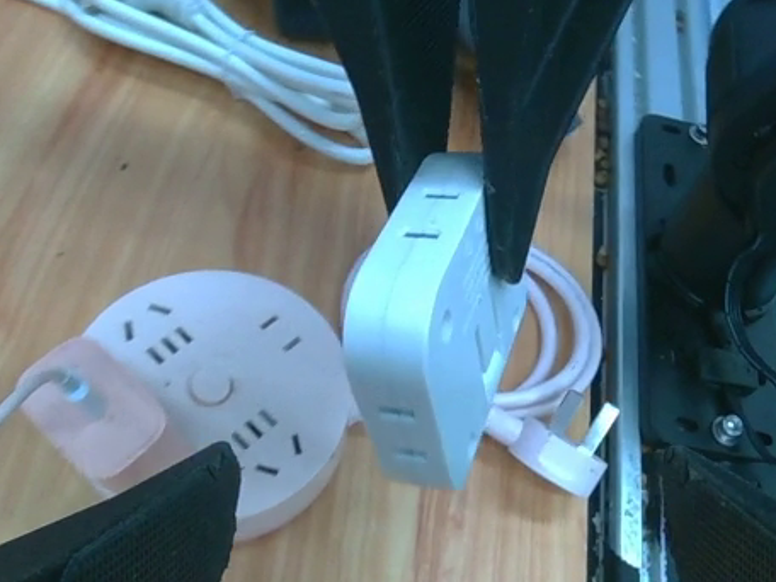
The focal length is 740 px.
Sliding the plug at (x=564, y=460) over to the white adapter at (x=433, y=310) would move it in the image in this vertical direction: up.
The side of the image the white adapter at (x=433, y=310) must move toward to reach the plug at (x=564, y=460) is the right.
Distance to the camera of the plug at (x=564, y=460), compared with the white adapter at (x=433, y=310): farther.
